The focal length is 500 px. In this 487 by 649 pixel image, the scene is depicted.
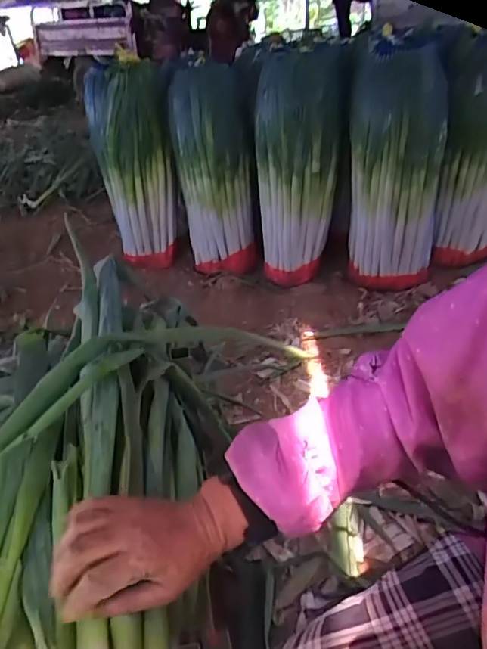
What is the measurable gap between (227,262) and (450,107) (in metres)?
0.87

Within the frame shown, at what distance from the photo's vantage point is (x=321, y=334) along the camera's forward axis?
1.51 meters

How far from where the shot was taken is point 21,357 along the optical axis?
0.59 meters

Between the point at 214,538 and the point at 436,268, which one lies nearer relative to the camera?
the point at 214,538

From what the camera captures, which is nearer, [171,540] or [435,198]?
[171,540]

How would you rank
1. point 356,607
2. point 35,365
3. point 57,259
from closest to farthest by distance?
point 356,607 < point 35,365 < point 57,259

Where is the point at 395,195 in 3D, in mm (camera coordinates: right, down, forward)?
(468, -398, 1536)

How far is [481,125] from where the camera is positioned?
1.47 meters

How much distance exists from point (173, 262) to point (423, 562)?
166.5 centimetres

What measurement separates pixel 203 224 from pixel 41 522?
1.48 metres

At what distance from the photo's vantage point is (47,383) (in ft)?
1.62

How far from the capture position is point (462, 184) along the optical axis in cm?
156.1

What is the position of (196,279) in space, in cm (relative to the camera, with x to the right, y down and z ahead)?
(-17.0, -16.5, 182.3)

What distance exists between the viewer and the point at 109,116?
170.7cm

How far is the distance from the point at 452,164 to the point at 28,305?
4.732 feet

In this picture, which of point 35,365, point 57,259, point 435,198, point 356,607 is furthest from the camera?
point 57,259

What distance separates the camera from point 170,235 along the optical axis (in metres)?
2.10

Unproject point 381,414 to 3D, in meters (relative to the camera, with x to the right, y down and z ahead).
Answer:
(0.113, 0.073, 0.406)

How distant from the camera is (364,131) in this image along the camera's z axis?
1.42 m

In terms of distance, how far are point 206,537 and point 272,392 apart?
0.92 meters

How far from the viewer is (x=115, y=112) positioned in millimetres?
1672

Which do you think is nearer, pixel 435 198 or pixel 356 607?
pixel 356 607

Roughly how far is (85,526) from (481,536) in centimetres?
32.7
